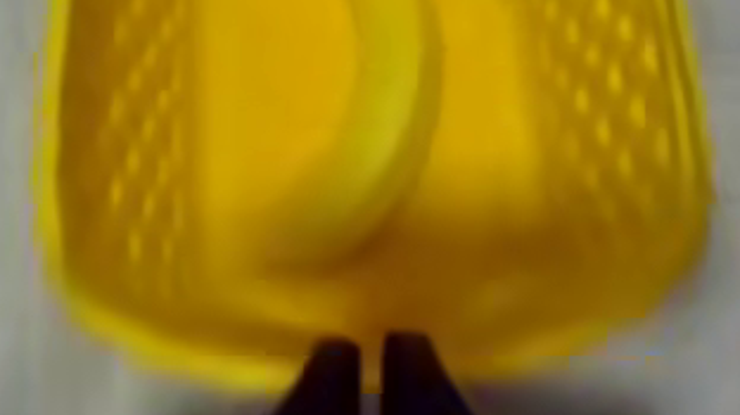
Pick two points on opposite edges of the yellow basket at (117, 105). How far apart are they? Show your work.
True size ≈ 17.5 cm
Opposite edges: (43, 71), (696, 71)
Size in the image = 696 − 43 = 653 px
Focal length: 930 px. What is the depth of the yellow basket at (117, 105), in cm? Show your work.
Distance = focal length × true size / size in the image = 930 × 17.5 / 653 = 24.9 cm
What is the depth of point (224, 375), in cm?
22.0
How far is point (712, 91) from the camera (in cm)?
35.2
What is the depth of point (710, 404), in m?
0.325
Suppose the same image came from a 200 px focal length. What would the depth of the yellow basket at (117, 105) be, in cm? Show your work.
Distance = focal length × true size / size in the image = 200 × 17.5 / 653 = 5.4 cm
